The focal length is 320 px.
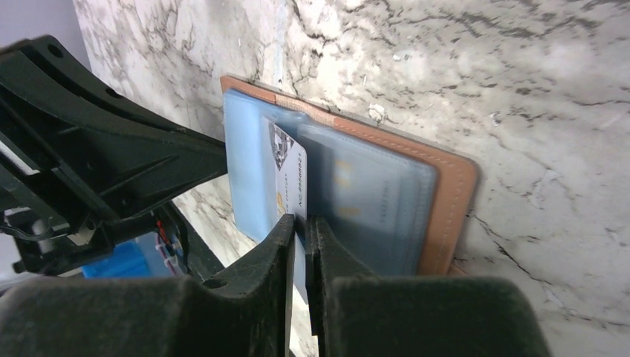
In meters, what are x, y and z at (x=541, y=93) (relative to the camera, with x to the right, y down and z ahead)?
(0.057, -0.022, 0.081)

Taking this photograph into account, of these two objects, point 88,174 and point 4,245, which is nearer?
point 88,174

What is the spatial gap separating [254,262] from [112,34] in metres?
0.407

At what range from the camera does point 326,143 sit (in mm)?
137

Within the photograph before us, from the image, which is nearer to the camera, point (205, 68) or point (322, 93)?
point (322, 93)

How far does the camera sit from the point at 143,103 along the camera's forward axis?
0.357m

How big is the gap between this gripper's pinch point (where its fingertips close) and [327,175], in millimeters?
25

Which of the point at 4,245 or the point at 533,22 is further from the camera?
the point at 4,245

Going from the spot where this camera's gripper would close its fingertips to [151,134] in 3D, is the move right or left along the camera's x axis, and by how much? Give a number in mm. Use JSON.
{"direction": "left", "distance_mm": 86}

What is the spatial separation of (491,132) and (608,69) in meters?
0.028

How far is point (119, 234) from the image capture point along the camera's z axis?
1.360 ft

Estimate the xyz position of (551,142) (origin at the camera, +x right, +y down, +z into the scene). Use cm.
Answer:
(6.1, -1.0, 8.3)

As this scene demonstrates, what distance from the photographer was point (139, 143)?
179mm

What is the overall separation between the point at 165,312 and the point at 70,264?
0.439 meters

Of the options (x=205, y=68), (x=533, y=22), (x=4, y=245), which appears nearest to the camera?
(x=533, y=22)

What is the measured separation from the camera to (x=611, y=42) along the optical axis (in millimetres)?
69

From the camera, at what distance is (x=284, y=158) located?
0.154m

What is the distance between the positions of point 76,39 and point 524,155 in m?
0.661

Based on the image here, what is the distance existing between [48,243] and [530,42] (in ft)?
1.492

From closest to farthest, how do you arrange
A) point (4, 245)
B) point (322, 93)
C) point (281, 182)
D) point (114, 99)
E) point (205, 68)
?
point (322, 93), point (281, 182), point (114, 99), point (205, 68), point (4, 245)

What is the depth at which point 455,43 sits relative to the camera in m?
0.093

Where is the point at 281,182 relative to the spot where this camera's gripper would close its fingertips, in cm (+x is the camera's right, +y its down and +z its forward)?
(-1.1, -1.7, 1.3)

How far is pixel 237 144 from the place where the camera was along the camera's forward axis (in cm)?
18.9

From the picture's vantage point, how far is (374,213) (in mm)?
129

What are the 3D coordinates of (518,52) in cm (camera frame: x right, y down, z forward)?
(5.2, -3.3, 8.2)

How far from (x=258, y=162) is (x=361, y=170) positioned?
0.243 ft

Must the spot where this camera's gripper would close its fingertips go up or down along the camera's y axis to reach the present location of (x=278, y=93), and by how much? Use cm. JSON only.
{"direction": "up", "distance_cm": 6.3}
